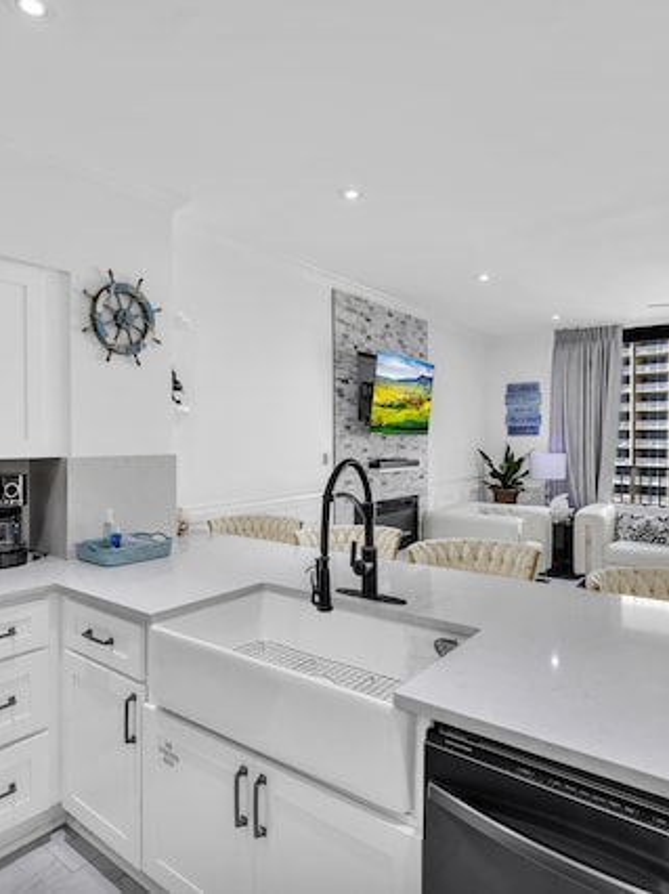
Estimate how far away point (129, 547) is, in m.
2.43
